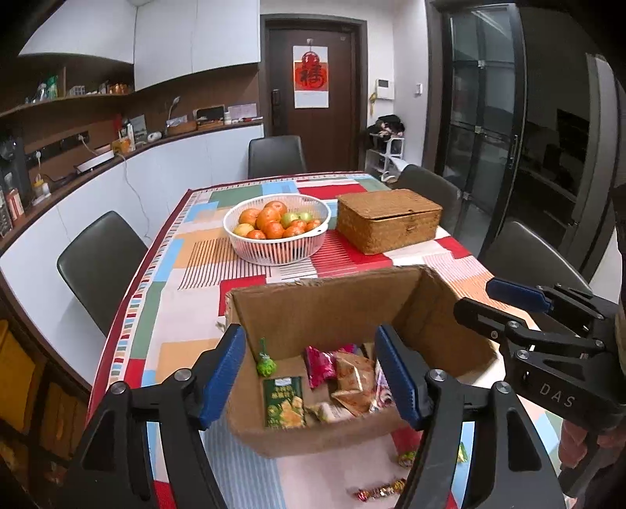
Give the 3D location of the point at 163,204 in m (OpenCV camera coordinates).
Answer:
(-1.175, -0.499, 1.627)

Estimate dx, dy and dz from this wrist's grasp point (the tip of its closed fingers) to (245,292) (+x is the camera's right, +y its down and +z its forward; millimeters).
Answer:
(-66, -8, 108)

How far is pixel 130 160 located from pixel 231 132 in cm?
79.2

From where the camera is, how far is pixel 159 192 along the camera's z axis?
155.7 centimetres

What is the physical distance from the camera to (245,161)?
1711 mm

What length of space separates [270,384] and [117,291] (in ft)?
2.198

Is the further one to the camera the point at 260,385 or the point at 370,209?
the point at 370,209

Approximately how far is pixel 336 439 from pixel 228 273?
407 millimetres

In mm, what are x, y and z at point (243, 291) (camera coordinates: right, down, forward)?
(-68, 26, 238)

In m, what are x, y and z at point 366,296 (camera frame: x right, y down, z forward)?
(0.066, 0.034, 0.272)

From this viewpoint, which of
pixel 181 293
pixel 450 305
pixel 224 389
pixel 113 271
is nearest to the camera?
pixel 224 389

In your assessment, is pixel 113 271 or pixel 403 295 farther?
pixel 113 271

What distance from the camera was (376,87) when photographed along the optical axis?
1.740m

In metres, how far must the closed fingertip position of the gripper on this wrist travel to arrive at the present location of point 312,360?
0.194

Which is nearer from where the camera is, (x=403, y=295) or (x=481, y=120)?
(x=403, y=295)

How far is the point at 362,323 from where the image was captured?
302 mm

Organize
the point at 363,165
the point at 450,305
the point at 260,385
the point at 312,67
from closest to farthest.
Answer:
the point at 450,305 → the point at 260,385 → the point at 312,67 → the point at 363,165

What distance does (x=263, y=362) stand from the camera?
293mm

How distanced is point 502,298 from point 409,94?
7.260ft

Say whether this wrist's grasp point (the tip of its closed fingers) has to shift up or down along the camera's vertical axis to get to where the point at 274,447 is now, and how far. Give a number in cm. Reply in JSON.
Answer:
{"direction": "down", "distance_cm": 12.5}

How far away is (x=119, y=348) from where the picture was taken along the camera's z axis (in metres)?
0.321

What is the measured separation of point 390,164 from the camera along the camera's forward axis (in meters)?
1.922

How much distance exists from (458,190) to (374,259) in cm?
42.7

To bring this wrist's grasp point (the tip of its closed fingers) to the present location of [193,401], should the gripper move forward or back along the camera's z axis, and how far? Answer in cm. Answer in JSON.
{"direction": "back", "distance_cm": 6.2}

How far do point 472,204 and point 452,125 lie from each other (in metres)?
0.631

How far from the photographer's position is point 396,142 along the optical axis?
186.7 cm

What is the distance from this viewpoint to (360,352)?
32.7 cm
